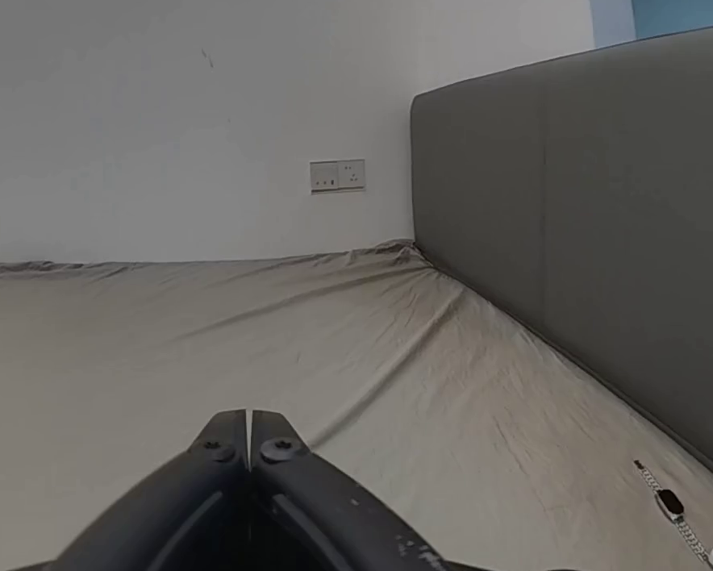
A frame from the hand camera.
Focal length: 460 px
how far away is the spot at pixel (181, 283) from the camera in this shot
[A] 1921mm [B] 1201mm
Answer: B
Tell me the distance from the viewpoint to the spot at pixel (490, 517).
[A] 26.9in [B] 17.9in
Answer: B
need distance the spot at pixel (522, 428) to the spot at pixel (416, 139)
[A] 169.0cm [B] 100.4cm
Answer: B
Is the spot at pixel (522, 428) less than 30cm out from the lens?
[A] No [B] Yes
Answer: A
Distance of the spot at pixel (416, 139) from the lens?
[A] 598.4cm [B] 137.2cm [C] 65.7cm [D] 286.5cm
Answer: B
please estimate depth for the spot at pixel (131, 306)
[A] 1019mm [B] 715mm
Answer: A
